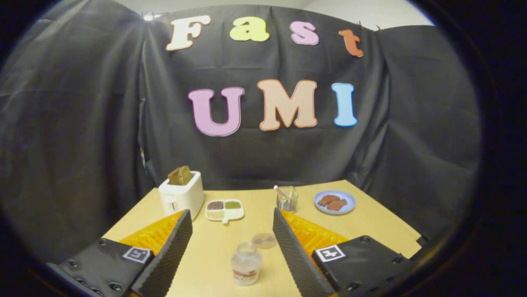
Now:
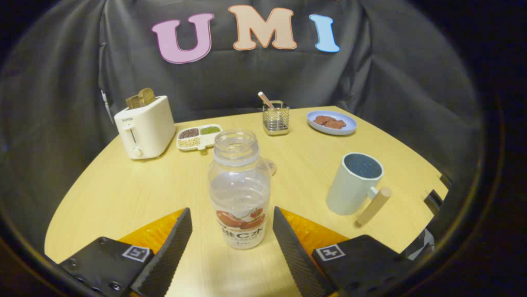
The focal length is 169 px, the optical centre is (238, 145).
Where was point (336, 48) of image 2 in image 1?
[354, 121]
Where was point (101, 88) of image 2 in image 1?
[140, 144]
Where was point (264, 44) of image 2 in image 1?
[287, 123]
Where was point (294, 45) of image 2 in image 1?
[314, 122]
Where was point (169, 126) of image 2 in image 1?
[199, 196]
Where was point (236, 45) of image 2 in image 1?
[262, 125]
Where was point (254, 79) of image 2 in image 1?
[276, 156]
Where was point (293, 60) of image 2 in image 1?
[312, 138]
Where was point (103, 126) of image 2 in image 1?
[140, 181]
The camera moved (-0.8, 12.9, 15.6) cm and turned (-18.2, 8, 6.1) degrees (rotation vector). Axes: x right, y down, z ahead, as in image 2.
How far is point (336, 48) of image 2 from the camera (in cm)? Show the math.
In image 1: (354, 121)
Lens distortion: too large to triangulate
Estimated depth: about 71.9 cm
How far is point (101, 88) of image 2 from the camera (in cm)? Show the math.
In image 1: (140, 144)
Lens distortion: too large to triangulate
Estimated depth: about 60.7 cm
